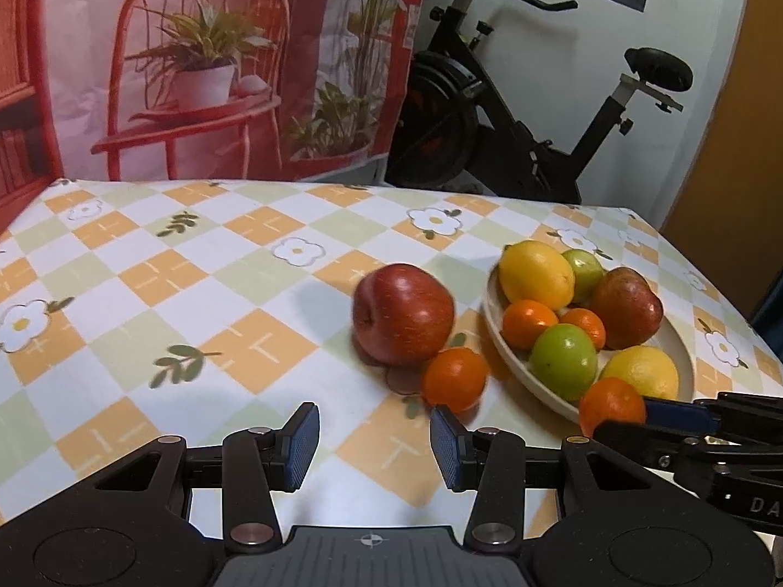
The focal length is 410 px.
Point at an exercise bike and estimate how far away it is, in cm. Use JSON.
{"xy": [518, 127], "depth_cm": 95.6}
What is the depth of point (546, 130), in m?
1.287
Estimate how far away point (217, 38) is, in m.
0.618
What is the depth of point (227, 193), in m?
0.399
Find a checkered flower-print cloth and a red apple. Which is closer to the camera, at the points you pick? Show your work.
Checkered flower-print cloth: pixel (162, 297), depth ≈ 27.0 cm
Red apple: pixel (404, 321), depth ≈ 22.1 cm
Comparison: 22.1 < 27.0
Closer: red apple
